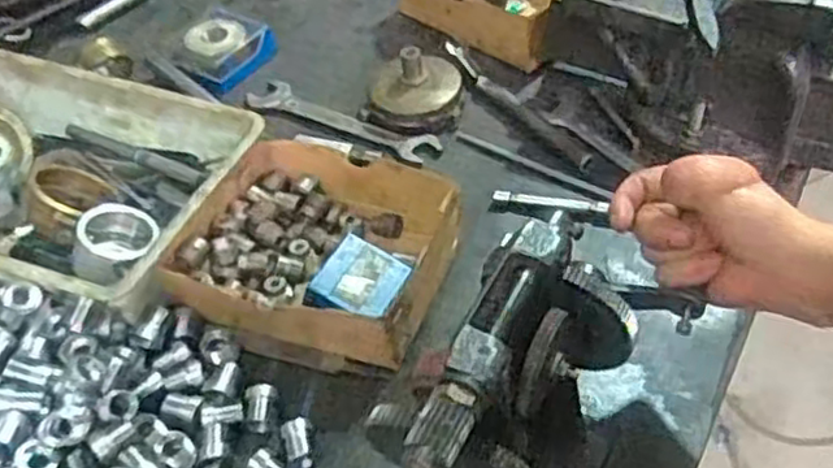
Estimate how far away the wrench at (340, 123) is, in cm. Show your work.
Edges: (248, 91), (438, 158)
Real size across the view: about 16.6 cm
Apparent size = sqrt((438 - 248)^2 + (158 - 91)^2) = 201 px
Focal length: about 860 px
Distance from the camera = focal length * real size / apparent size = 860 * 16.6 / 201 = 71.0 cm
